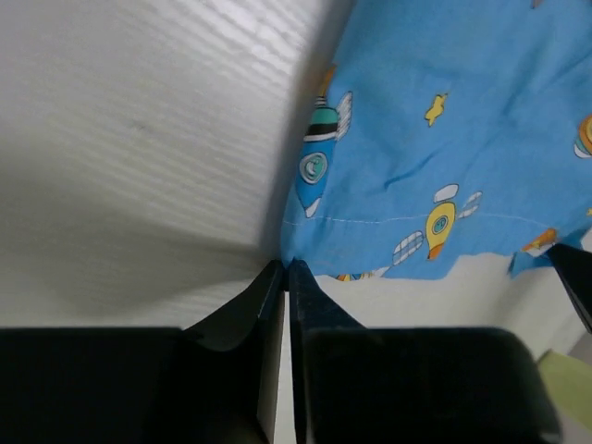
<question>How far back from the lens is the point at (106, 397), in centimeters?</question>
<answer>roughly 3.0 centimeters</answer>
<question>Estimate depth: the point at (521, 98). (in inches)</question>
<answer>roughly 6.5 inches</answer>
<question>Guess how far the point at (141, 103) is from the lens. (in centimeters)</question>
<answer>roughly 9.5 centimeters</answer>
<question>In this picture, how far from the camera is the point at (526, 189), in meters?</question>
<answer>roughly 0.218 meters</answer>
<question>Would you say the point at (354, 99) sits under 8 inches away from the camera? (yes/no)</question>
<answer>yes</answer>
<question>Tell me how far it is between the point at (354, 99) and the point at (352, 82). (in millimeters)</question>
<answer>roughly 6 millimeters</answer>
